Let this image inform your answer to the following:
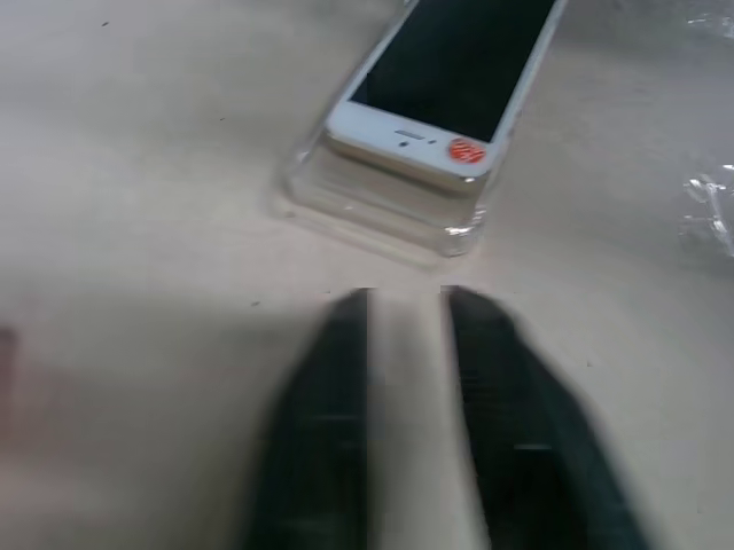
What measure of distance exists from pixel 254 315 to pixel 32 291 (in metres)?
0.06

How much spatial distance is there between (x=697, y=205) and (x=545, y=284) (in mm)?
72

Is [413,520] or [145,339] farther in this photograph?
[145,339]

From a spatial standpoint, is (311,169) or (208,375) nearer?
(208,375)

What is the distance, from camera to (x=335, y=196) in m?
0.14

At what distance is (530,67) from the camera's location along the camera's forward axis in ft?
0.54

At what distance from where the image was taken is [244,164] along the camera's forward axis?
14.4 centimetres

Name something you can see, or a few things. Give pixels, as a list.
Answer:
- clear plastic phone case (379,211)

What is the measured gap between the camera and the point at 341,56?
0.18 m

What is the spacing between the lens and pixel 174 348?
110mm

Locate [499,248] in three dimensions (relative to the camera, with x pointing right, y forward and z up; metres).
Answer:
(0.040, 0.136, 0.009)

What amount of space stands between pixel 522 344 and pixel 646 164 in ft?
0.41

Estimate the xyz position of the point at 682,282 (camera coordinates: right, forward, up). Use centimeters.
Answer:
(9.6, 13.5, -0.2)

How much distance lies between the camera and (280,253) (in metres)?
0.13

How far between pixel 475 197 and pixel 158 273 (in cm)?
9.7

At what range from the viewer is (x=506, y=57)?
0.540ft

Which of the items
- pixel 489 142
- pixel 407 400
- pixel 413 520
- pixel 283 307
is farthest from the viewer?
pixel 489 142

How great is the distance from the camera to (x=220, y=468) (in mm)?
96
